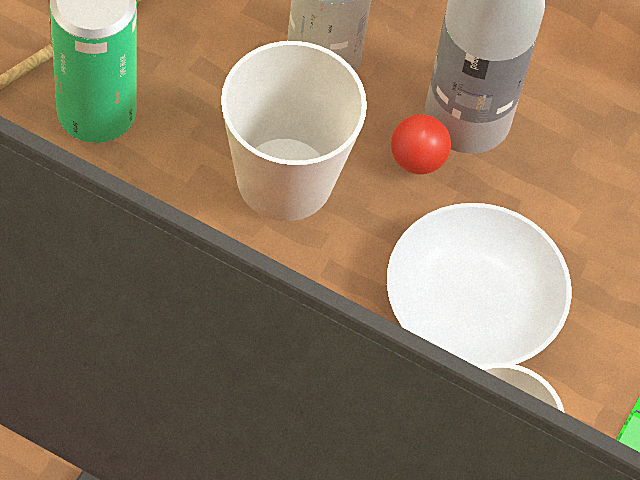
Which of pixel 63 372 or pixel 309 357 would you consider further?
pixel 63 372

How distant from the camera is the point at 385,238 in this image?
143.4cm

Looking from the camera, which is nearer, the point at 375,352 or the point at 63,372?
the point at 375,352

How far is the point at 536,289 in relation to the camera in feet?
4.644

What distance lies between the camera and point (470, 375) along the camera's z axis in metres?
0.902

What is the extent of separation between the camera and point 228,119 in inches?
53.33

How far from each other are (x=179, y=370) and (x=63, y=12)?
1.202ft

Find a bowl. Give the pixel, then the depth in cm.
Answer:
(480, 283), 141.9 cm

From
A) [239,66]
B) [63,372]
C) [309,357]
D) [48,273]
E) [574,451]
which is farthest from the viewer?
[239,66]

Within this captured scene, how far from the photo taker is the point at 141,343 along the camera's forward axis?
104.4cm

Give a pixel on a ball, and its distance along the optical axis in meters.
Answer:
[420,144], 1.427 meters

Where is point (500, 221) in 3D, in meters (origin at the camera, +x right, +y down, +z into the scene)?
(0.118, -0.012, 1.425)

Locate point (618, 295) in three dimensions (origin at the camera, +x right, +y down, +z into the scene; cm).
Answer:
(19.5, 3.6, 142.7)

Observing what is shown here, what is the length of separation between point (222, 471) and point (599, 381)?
0.356 meters

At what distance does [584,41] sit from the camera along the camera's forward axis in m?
1.519

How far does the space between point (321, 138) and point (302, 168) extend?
9.8cm

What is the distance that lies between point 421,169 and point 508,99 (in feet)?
0.242

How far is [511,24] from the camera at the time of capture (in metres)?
1.341

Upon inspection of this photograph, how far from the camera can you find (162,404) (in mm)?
1093
